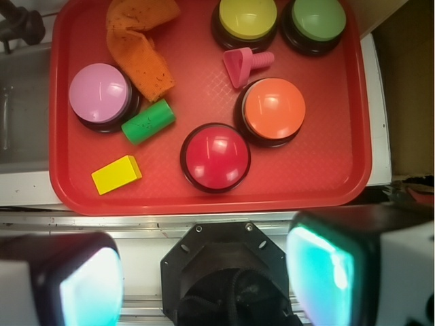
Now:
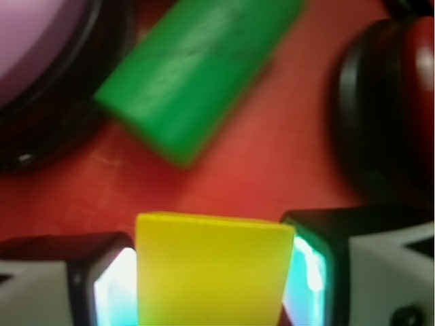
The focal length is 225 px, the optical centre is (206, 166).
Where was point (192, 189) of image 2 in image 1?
[138, 154]
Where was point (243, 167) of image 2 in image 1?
[154, 154]
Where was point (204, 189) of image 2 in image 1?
[141, 156]
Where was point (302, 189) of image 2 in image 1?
[168, 167]
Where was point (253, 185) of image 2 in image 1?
[155, 160]
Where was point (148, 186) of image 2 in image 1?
[126, 149]
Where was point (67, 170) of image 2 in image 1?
[108, 137]
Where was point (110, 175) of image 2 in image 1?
[118, 142]
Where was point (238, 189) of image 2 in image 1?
[150, 160]
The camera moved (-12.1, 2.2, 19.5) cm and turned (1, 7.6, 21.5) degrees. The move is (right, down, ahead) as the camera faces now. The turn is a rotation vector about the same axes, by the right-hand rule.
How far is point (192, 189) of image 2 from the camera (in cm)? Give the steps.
In image 1: (138, 154)
Lens distortion: small
Corrected for the turn = (138, 154) rotated by (-1, -7.6, -21.5) degrees = (106, 190)
Disparity in x = 106 - 192 = -86 px
Pixels from centre = 106 - 206 = -100 px
Depth = (focal length * move right - pixels from centre * move ahead) / disparity = (225 * (-12.1) - (-100) * 19.5) / (-86) = (-2722.5 - (-1950)) / (-86) = -772.5 / (-86) = 9.0 cm
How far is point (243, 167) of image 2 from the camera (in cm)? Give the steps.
In image 1: (154, 154)
Lens distortion: small
Corrected for the turn = (154, 154) rotated by (-1, -7.6, -21.5) degrees = (122, 184)
Disparity in x = 122 - 243 = -121 px
Pixels from centre = 122 - 206 = -84 px
Depth = (focal length * move right - pixels from centre * move ahead) / disparity = (225 * (-12.1) - (-84) * 19.5) / (-121) = (-2722.5 - (-1638)) / (-121) = -1084.5 / (-121) = 9.0 cm
